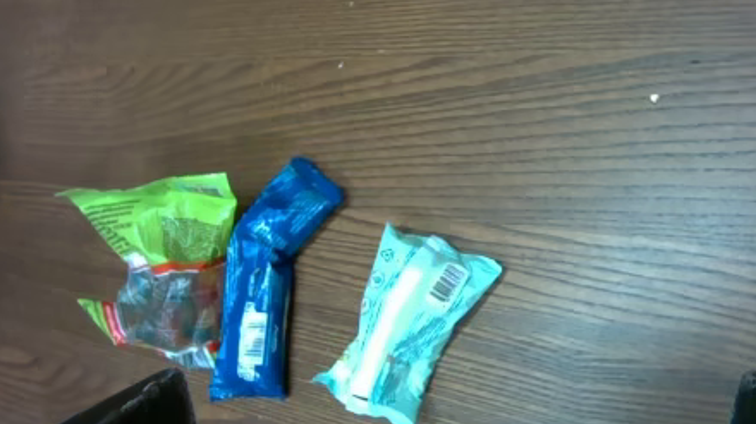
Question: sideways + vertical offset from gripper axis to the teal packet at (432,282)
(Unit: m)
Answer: 0.018 m left, 0.123 m down

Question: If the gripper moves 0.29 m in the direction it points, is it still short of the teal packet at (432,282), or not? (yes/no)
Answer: No

